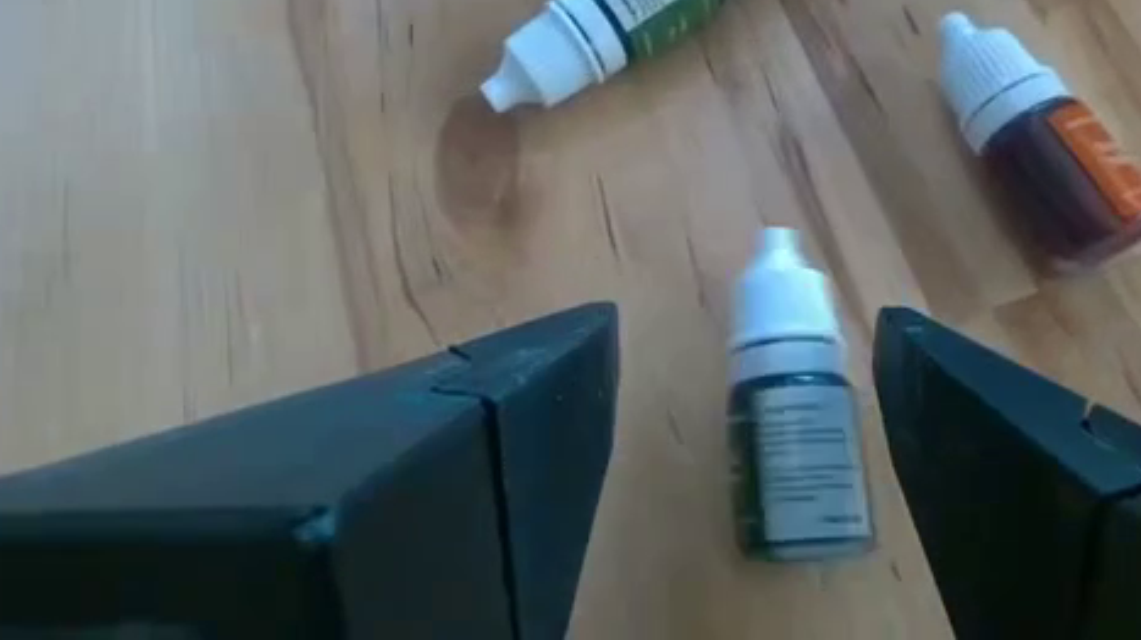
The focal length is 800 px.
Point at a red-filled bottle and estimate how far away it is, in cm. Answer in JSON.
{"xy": [1083, 196], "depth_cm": 11.8}
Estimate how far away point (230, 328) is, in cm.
14.2
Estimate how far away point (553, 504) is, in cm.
7.3
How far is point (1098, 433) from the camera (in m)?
0.07
